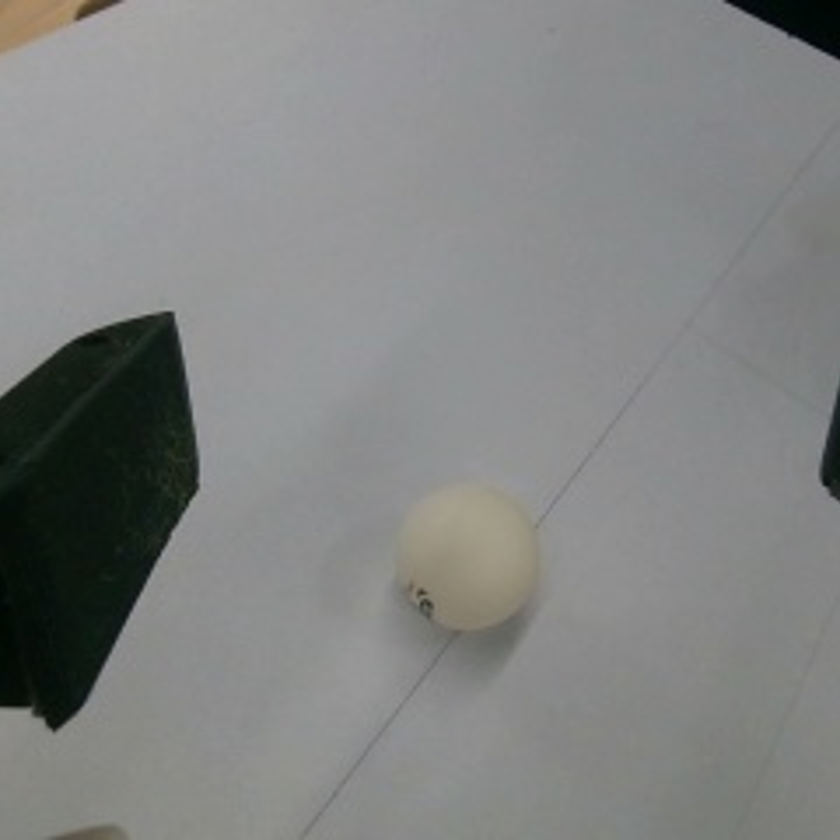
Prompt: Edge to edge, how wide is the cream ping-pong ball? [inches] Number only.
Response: 1.4

